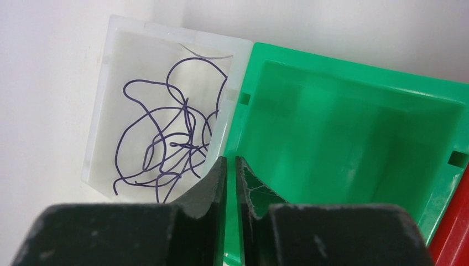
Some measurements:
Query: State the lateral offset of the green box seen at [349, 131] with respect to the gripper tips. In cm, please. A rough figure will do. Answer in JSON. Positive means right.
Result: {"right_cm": 9}
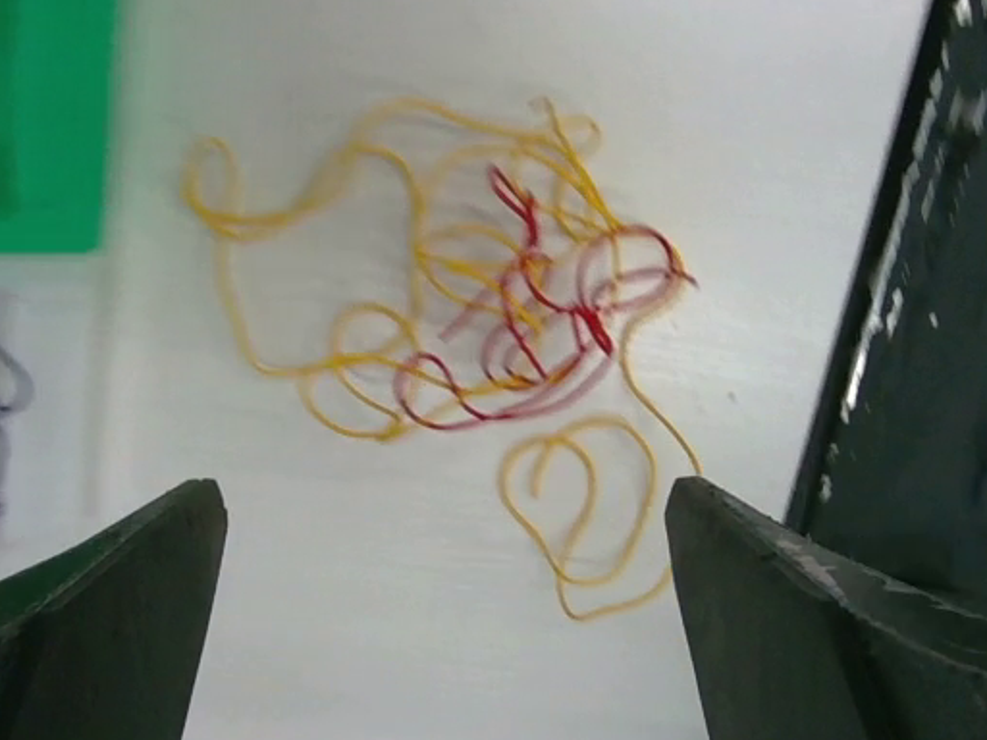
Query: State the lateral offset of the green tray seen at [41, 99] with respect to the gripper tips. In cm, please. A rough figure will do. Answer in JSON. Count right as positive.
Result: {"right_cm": -12}
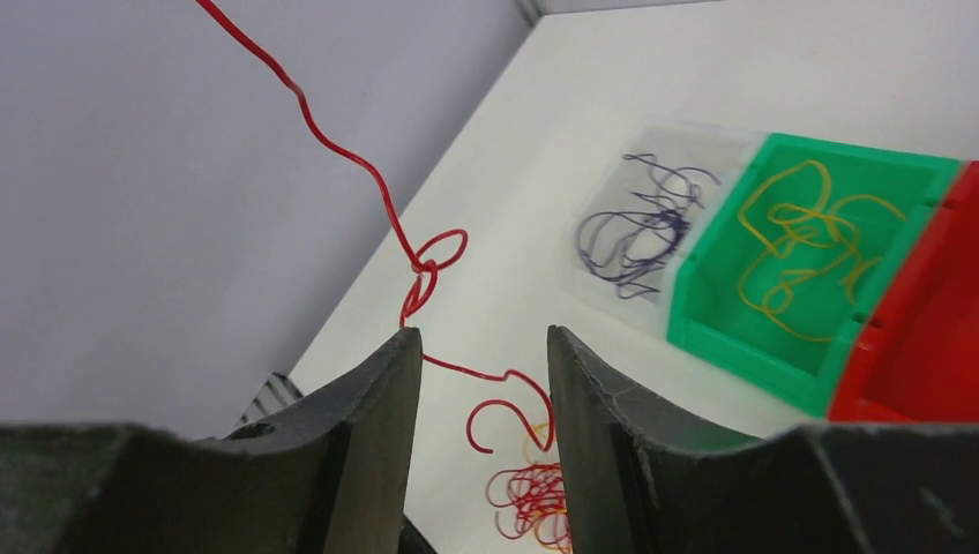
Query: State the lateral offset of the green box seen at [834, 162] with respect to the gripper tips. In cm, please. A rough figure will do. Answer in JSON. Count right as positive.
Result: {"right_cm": 26}
